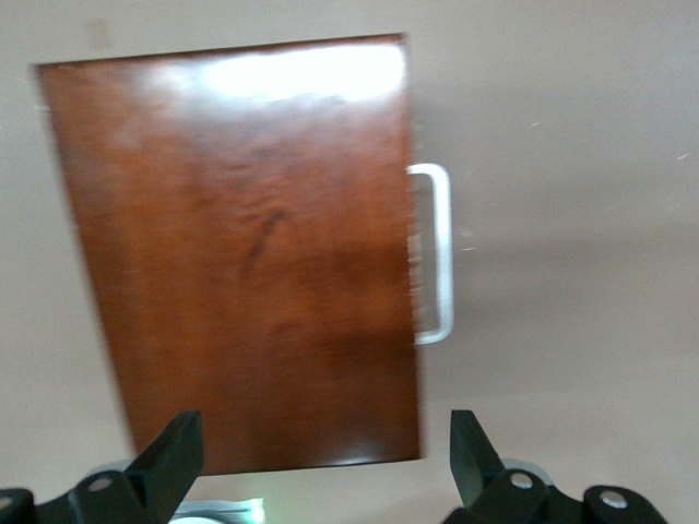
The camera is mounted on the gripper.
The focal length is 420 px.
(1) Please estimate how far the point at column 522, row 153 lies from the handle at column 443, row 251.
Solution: 15.0 cm
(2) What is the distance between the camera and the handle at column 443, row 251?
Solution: 53.4 cm
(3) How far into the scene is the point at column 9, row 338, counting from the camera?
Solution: 56.6 cm
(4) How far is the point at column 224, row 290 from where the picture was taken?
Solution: 33.1 cm
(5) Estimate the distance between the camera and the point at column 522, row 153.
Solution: 50.5 cm
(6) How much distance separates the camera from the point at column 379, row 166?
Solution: 30.6 cm
